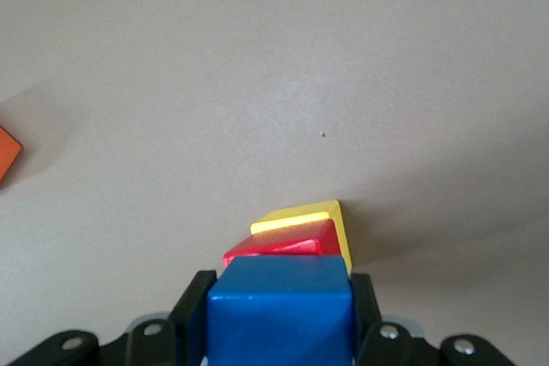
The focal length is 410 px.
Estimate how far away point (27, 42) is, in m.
0.33
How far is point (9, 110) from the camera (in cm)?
33.8
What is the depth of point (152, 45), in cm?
31.2
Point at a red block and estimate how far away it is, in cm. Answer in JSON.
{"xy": [313, 239], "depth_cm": 18.8}
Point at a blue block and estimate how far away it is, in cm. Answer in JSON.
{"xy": [278, 309], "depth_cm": 13.6}
